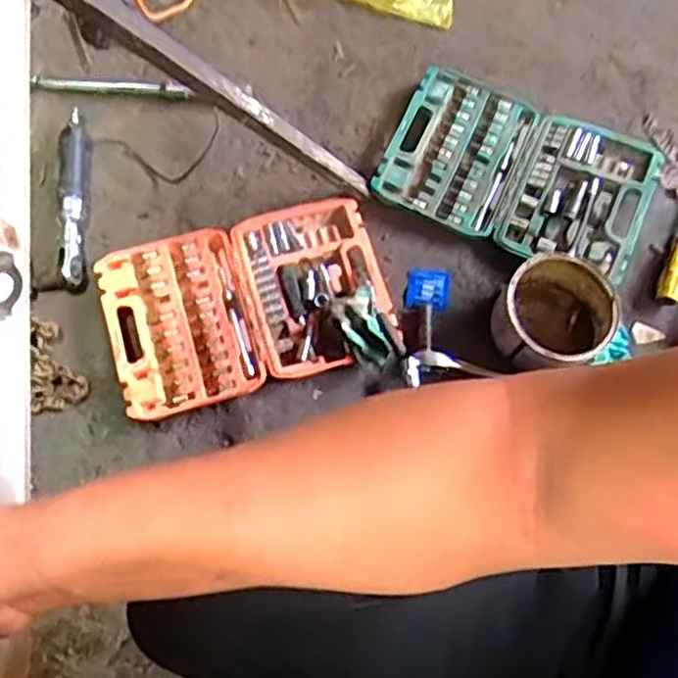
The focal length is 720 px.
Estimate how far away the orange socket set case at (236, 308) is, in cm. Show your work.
Opposite edges: (108, 344), (381, 271)
Actual size ≈ 40.2 cm
Size in pixels = √((381 − 108)² + (344 − 271)²) = 283 px
Depth = focal length × actual size / size in pixels = 720 × 40.2 / 283 = 102.3 cm
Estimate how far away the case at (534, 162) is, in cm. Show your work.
Opposite edges: (394, 132), (644, 223)
Actual size ≈ 40.9 cm
Size in pixels = √((644 − 394)² + (223 − 132)²) = 266 px
Depth = focal length × actual size / size in pixels = 720 × 40.9 / 266 = 110.7 cm
